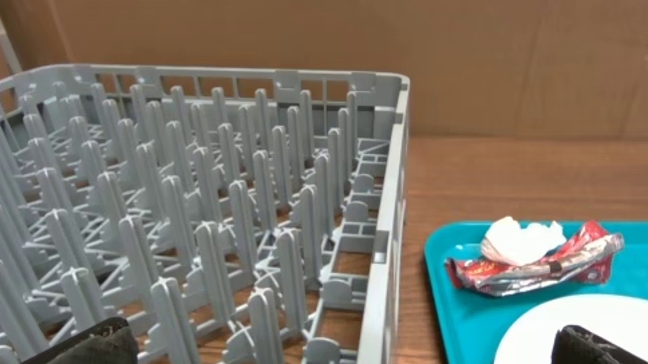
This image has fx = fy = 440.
The spot at (15, 23) appears at a camera distance of 61.8 cm.
The distance from the camera to the spot at (347, 355) is 27.0 cm.
The vector from the spot at (180, 250) to the spot at (612, 241) has a length of 33.7 cm.
The distance between the lens and the spot at (243, 20) is 57.1 cm.
From where the picture was taken, the spot at (261, 20) is about 56.7 cm away.
The distance from the camera to the spot at (205, 292) is 31.0 cm.
Along the camera's viewing axis, the spot at (612, 241) is 32.7 cm out.
The image puts the spot at (180, 250) at a depth of 33.9 cm.
